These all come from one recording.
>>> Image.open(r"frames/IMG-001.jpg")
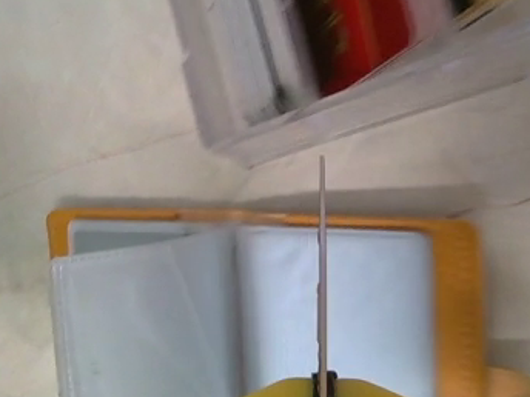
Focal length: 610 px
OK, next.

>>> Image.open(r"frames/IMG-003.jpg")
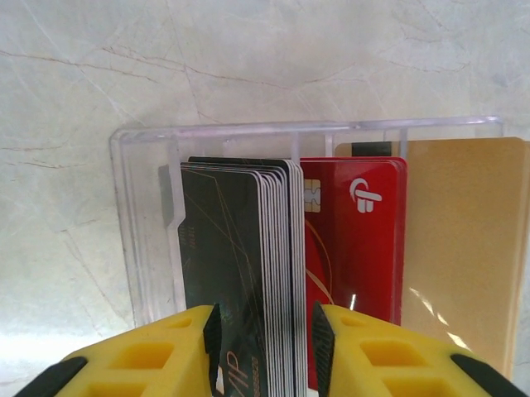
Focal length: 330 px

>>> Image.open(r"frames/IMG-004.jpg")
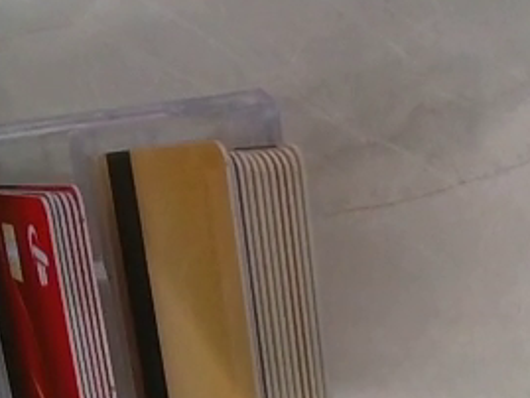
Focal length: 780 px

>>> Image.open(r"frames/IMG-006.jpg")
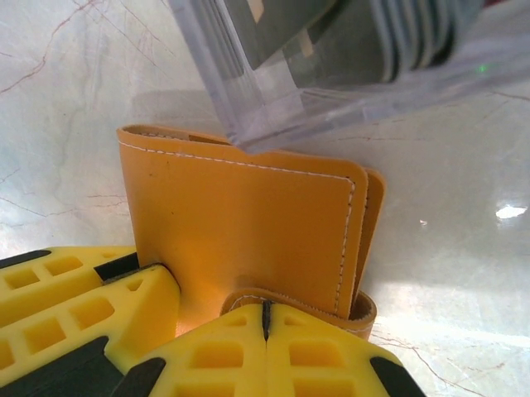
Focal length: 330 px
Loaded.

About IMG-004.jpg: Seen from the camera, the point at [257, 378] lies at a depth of 4.2 in.
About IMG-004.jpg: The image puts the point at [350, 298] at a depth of 7.0 in.
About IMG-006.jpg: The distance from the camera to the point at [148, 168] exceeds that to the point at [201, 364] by 1.0 in.
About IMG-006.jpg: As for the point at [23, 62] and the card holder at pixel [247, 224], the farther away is the point at [23, 62].
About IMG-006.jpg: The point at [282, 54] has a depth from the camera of 3.1 in.
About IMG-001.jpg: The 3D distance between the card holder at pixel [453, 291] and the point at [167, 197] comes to 4.1 in.
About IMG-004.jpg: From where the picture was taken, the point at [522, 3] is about 6.5 in away.
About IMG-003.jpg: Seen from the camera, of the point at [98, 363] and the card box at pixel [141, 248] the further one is the card box at pixel [141, 248].
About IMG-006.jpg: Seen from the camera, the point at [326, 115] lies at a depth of 3.2 in.
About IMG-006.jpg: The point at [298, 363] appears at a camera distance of 2.8 in.
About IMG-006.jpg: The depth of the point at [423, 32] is 2.6 in.
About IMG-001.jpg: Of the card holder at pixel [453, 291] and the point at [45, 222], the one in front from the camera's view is the card holder at pixel [453, 291].
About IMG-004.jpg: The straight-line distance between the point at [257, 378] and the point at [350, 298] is 2.9 in.
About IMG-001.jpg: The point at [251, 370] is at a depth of 7.6 in.
